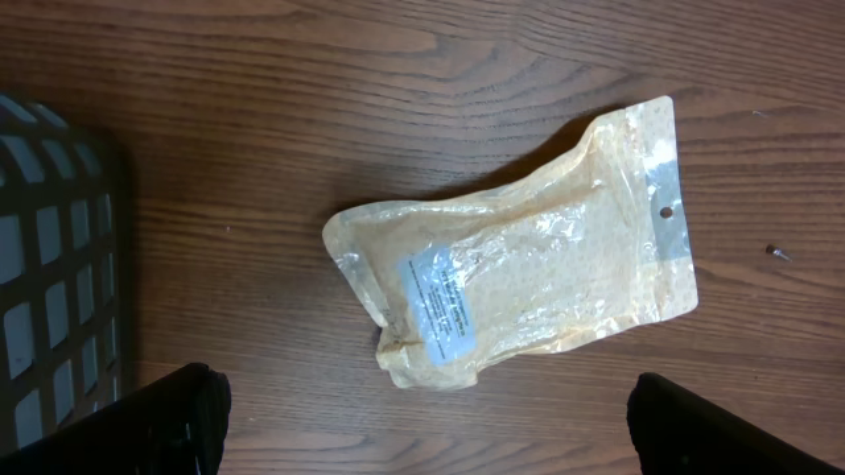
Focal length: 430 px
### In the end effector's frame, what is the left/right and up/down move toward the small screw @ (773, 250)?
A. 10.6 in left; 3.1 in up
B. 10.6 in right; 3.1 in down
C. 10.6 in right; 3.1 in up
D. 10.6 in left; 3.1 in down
B

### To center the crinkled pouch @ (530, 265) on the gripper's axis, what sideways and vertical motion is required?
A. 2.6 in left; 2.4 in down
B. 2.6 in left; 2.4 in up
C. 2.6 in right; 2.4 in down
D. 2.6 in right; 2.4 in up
C

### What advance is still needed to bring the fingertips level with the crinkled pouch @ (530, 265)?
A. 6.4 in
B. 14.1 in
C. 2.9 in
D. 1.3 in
A

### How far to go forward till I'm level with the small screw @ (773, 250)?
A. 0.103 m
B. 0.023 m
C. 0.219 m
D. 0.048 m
C

